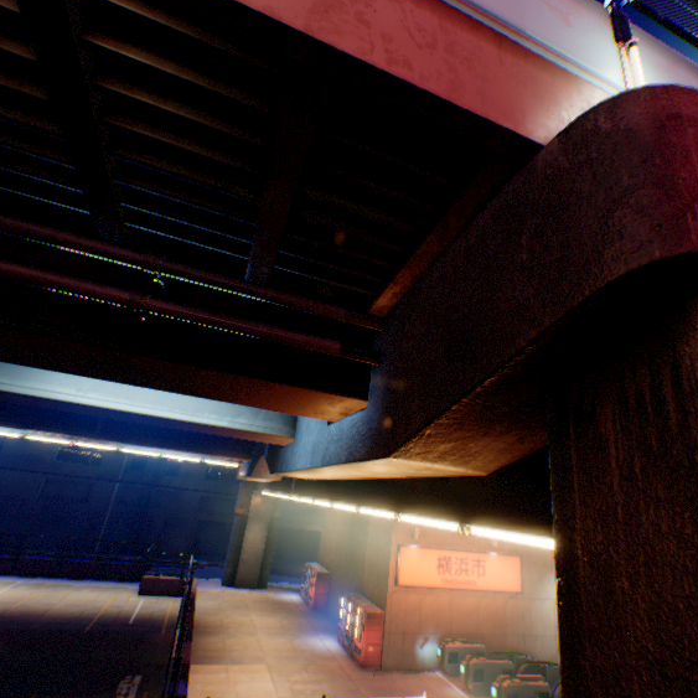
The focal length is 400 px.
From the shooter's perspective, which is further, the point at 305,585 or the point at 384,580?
the point at 305,585

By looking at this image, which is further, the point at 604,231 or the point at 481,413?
the point at 481,413

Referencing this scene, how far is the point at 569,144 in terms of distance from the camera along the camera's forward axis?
2.79m

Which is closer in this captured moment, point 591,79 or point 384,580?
point 591,79

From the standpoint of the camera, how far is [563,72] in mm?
3592

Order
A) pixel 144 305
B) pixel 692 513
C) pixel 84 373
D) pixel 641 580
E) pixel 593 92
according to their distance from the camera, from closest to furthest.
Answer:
pixel 692 513
pixel 641 580
pixel 593 92
pixel 144 305
pixel 84 373

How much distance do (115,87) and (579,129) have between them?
3.79 metres

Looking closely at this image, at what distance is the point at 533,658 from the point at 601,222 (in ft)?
74.9

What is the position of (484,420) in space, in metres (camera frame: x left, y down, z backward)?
(-1.32, 0.70, -3.80)

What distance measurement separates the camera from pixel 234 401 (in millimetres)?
6917

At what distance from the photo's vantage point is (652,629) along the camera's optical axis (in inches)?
82.3

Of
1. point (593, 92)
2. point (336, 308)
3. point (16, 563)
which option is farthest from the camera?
point (16, 563)

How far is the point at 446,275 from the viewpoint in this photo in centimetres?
418

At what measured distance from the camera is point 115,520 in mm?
36511

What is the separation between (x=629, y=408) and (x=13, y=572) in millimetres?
33530

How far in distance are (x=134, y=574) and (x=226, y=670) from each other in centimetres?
1483

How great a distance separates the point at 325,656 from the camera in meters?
17.2

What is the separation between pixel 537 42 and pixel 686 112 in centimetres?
182

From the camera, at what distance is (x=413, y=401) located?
14.0ft

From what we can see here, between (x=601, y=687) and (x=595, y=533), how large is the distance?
824mm

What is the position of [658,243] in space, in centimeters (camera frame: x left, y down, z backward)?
(-172, -58, -212)

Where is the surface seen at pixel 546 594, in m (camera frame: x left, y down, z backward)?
(-9.99, 12.40, -19.75)

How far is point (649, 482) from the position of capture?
2268 millimetres
